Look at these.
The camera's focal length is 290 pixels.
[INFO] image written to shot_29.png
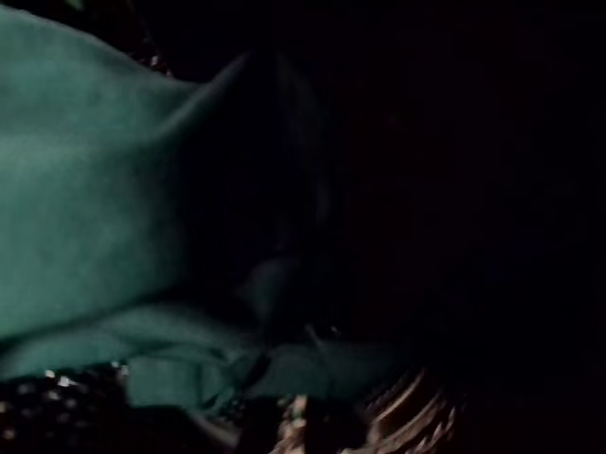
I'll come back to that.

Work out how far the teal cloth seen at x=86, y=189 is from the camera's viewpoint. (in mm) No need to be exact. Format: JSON {"value_mm": 75}
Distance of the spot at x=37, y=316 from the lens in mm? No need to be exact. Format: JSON {"value_mm": 76}
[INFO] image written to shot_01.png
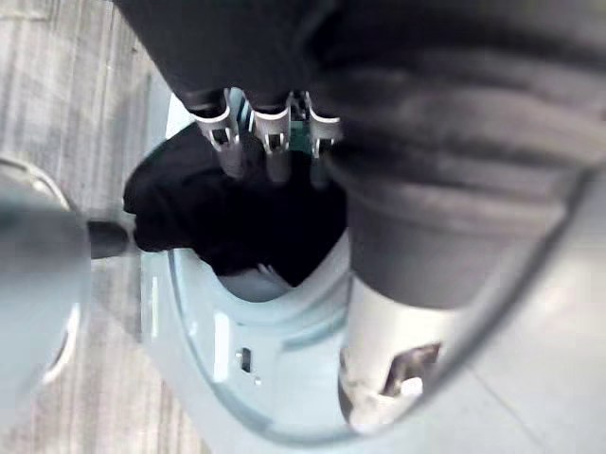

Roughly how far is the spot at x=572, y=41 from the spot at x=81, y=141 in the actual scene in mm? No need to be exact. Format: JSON {"value_mm": 624}
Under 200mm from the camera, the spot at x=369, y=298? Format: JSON {"value": true}
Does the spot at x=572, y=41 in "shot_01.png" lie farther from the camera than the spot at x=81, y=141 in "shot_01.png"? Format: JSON {"value": false}
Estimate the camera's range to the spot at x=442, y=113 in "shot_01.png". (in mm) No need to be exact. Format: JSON {"value_mm": 60}
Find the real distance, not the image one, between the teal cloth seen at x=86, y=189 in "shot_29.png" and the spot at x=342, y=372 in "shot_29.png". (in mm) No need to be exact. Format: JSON {"value_mm": 89}
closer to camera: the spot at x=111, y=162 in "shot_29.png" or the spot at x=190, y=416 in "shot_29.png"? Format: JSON {"value": "spot at x=111, y=162 in \"shot_29.png\""}
